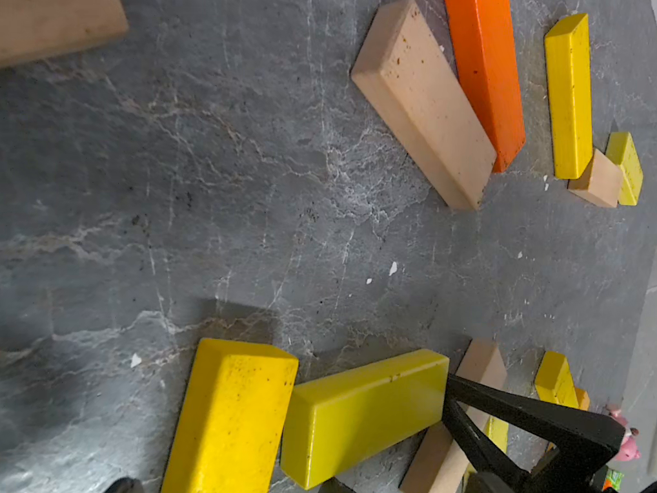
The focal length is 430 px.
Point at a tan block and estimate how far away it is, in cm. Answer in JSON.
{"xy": [403, 77], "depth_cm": 14.7}
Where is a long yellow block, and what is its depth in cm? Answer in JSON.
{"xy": [566, 42], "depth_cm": 24.6}
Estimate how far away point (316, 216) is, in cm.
14.9
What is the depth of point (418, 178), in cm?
18.7
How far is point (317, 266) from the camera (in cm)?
15.3
